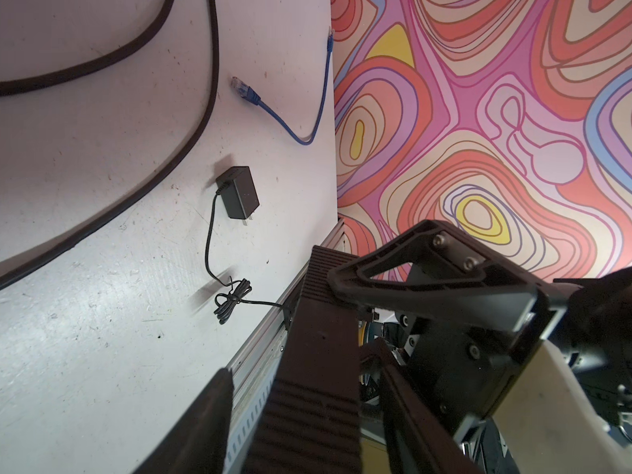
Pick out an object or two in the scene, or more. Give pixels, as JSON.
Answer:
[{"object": "blue network cable", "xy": [282, 119]}, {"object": "black ribbed box", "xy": [315, 369]}]

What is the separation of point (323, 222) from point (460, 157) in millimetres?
358

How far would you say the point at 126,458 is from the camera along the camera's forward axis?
222 mm

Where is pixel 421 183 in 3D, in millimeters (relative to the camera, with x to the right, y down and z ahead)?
(273, -130, 698)

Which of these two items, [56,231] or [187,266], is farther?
[187,266]

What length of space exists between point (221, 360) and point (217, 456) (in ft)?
0.913

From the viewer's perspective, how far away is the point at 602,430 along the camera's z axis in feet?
0.331

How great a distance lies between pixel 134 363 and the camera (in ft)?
0.724

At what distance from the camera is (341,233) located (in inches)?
31.11

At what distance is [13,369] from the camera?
0.151 meters

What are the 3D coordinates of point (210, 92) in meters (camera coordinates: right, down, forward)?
(-0.111, -0.141, 0.271)

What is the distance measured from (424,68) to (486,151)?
22.8 cm

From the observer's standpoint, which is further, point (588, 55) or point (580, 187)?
point (580, 187)

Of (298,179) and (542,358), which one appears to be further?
(298,179)

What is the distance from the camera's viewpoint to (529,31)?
1.735 ft

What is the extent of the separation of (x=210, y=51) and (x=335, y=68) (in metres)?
0.490

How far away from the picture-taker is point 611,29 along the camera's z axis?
49.1 centimetres

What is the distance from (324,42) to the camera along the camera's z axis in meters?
0.558
